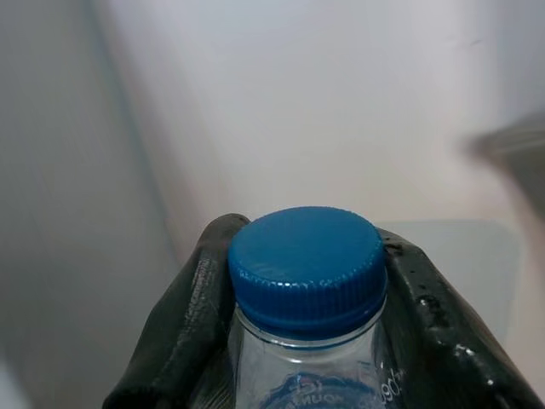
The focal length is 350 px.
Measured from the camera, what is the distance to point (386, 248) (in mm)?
74

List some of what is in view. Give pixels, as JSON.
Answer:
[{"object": "water bottle", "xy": [307, 281]}]

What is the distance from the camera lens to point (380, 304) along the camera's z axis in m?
0.069

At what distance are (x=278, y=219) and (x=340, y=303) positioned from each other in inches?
1.04

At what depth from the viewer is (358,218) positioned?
0.078m

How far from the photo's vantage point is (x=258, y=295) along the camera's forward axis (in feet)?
0.207

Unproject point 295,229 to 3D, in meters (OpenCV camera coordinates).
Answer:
(0.005, 0.006, 0.076)

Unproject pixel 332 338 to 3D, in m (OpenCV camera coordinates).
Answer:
(0.011, 0.026, 0.064)

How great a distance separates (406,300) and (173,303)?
0.043 metres

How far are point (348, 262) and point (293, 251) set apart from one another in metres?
0.011

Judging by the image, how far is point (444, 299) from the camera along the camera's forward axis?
0.063 meters

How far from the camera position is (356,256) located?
0.216ft

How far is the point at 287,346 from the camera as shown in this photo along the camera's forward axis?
0.214 ft

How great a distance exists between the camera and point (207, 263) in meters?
0.070
